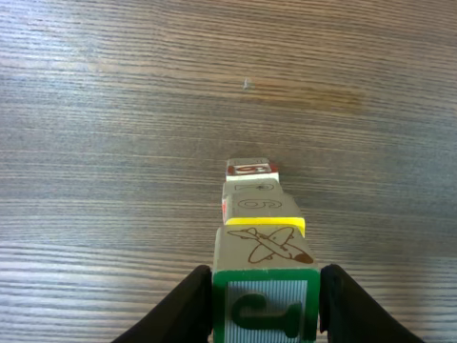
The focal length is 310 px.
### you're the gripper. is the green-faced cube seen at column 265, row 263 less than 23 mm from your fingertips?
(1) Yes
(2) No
(1) Yes

